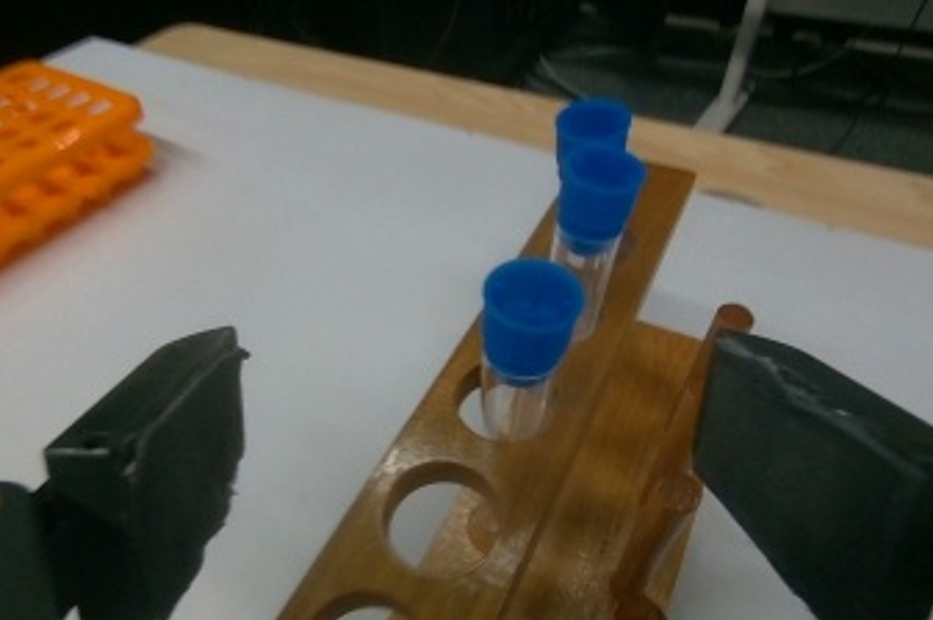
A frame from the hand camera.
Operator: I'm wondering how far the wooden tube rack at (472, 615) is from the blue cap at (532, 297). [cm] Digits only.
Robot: 5.6
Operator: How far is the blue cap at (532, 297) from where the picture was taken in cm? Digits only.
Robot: 10.0
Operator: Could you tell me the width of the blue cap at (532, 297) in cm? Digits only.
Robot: 1.4
